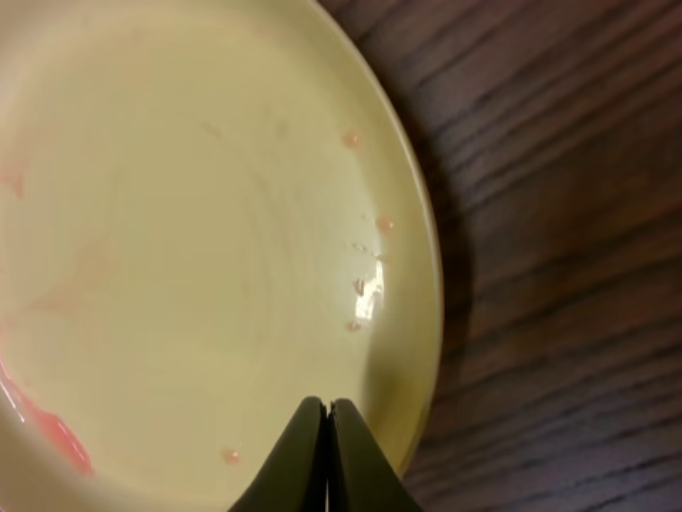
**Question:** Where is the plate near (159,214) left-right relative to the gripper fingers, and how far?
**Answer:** For the plate near (159,214): 2 in left.

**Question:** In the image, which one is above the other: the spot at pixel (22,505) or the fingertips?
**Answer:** The fingertips appear above the spot at pixel (22,505) in the image.

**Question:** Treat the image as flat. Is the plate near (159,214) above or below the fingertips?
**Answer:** In the image, the plate near (159,214) is above the fingertips.

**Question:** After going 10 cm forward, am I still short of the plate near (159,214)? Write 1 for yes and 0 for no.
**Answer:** 0

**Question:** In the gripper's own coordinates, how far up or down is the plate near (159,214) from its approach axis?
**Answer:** You'd move 1 in up.

